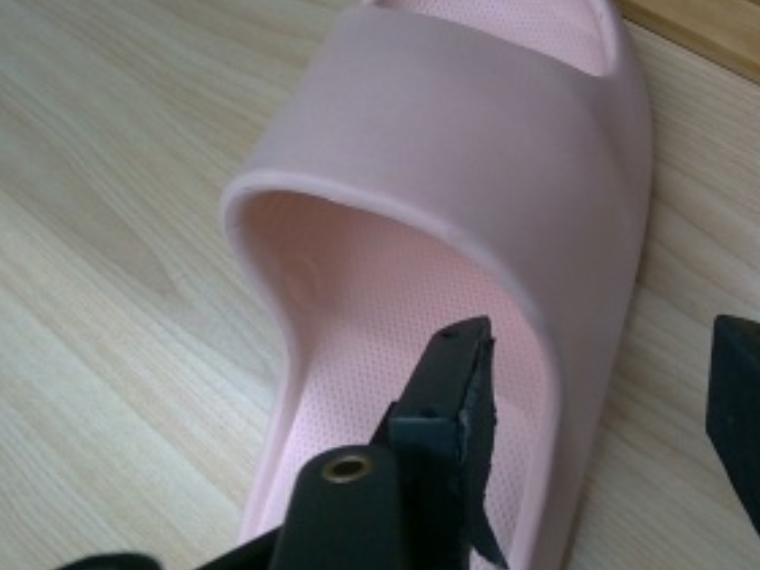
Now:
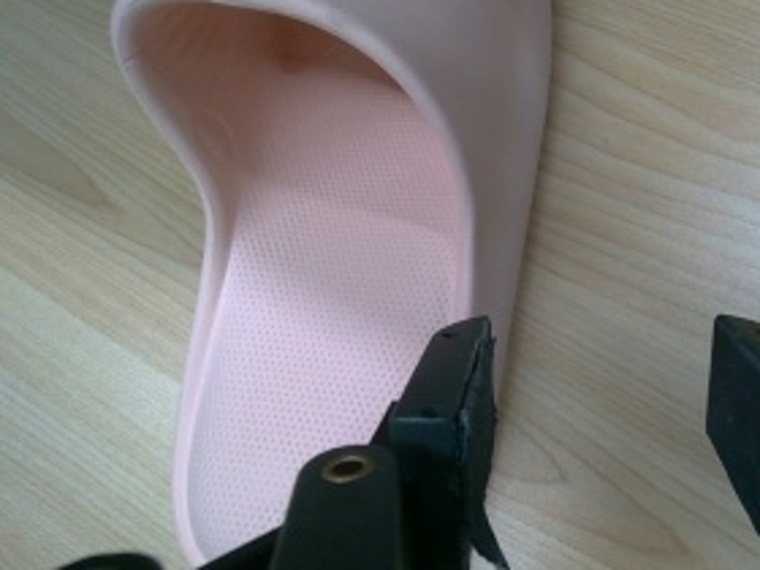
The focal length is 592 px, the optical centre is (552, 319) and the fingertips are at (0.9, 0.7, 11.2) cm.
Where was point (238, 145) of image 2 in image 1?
[321, 286]
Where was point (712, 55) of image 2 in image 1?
out of view
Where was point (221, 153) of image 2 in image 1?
[303, 297]
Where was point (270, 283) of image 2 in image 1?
[338, 426]
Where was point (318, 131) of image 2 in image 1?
[402, 273]
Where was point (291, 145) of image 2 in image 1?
[373, 285]
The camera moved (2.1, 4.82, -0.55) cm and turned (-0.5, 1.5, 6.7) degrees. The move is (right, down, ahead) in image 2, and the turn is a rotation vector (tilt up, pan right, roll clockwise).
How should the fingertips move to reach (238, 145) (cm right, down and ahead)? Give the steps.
In image 1: (321, 286)
Lens distortion: small
With the camera's turn undone = (321, 286) rotated by (0.5, -1.5, -6.7) degrees = (300, 309)
Disparity in y = 309 - 145 = 164 px
Pixels from centre = 309 - 319 = -10 px
Depth = (focal length · move down - pixels from centre · move ahead) / disparity = (592 · 4.82 - (-10) · (-0.55)) / 164 = (2853.44 - 5.5) / 164 = 2847.94 / 164 = 17.4 cm
Right of the camera ≈ -9.4 cm
Down from the camera ≈ -5.2 cm
From the fingertips = (right, down, depth) - fingertips = (-9.4, -5.2, 17.4) - (0.9, 0.7, 11.2) = (-10.3, -5.9, 6.2) cm
Would the fingertips close on that exact spot? no
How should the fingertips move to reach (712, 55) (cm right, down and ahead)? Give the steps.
In image 1: out of view, so can't triangulate
Depth ≈ 20.1 cm
Right of the camera = (x - centre x) · depth / focal length = (712 - 552) · 20.1 / 592 = 5.4 cm
Down from the camera = (y - centre y) · depth / focal length = (55 - 319) · 20.1 / 592 = -9.0 cm
From the fingertips = (right, down, depth) - fingertips = (5.4, -9.0, 20.1) - (0.9, 0.7, 11.2) = (4.5, -9.7, 8.9) cm
Would the fingertips close on that exact spot? no
